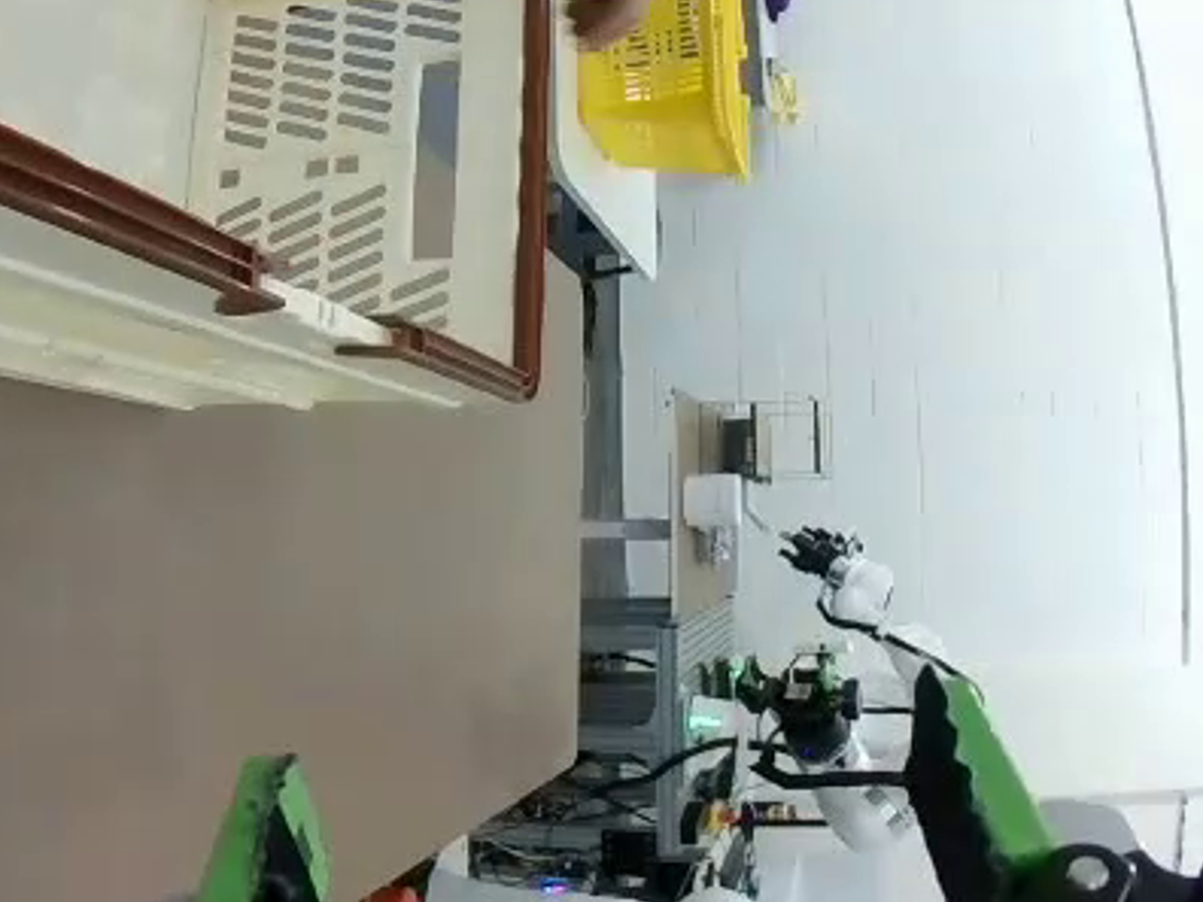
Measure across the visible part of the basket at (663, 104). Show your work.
Real size ≈ 21.0 cm
Edge pixels: (581, 71), (739, 71)
Apparent size = 739 − 581 = 158 px
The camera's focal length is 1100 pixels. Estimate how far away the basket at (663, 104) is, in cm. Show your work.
Distance = focal length × real size / apparent size = 1100 × 21.0 / 158 = 146.2 cm
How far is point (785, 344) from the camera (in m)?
4.56
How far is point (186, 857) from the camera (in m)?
0.55
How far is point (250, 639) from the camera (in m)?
0.63
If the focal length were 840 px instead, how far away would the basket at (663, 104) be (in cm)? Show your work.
Distance = focal length × real size / apparent size = 840 × 21.0 / 158 = 111.6 cm
